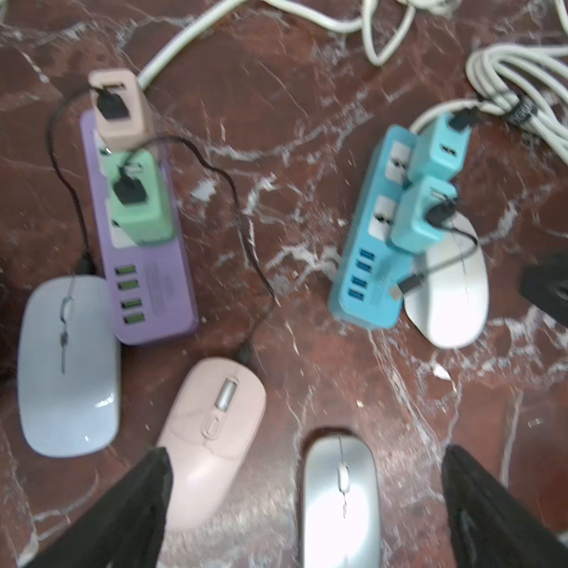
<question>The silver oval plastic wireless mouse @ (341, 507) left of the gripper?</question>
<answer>no</answer>
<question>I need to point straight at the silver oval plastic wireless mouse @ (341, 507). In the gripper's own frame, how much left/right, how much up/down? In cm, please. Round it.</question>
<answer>3 centimeters right; 14 centimeters down</answer>
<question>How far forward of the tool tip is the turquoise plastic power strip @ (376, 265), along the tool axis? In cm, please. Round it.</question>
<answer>around 17 centimeters</answer>
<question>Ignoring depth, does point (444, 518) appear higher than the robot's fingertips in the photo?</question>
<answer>no</answer>
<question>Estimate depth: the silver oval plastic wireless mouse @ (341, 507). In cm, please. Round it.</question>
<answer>around 22 centimeters</answer>
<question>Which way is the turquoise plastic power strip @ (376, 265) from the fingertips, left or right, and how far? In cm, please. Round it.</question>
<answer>6 centimeters right</answer>
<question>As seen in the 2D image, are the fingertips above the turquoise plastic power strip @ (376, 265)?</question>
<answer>no</answer>
